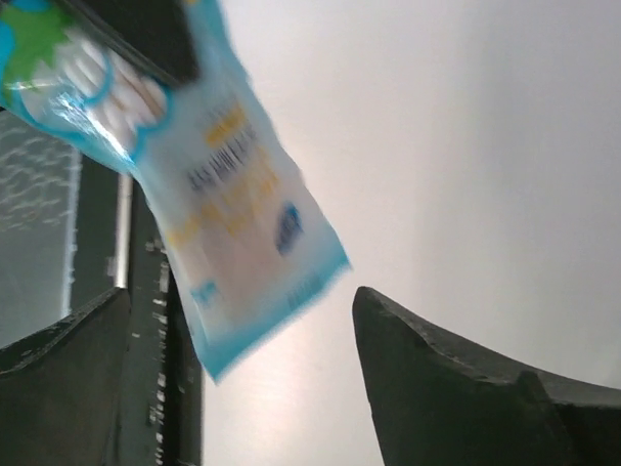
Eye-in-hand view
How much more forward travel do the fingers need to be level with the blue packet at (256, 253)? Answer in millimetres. Around 24 millimetres.
